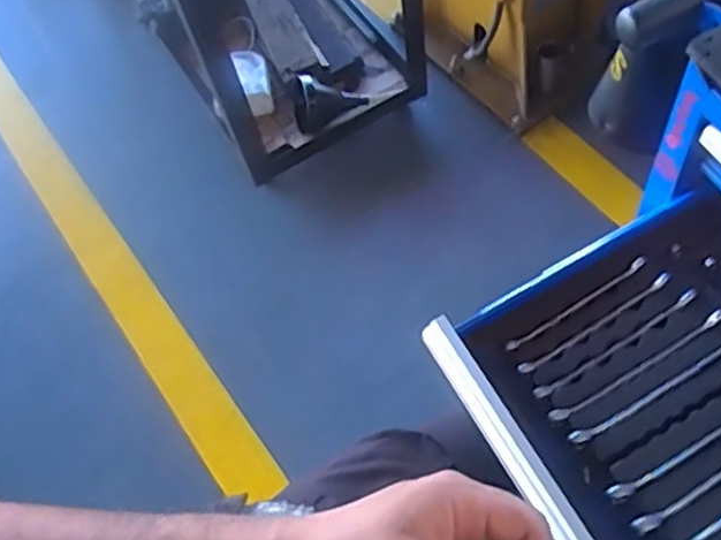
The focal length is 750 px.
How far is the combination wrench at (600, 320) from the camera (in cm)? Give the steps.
Edges: (516, 368), (665, 272)
Actual span parallel to the image plane ≈ 15.0 cm
Span in pixels = √((665 − 516)² + (368 − 272)²) = 177 px
Distance = focal length × actual span ÷ span in pixels = 750 × 15.0 ÷ 177 = 63.6 cm
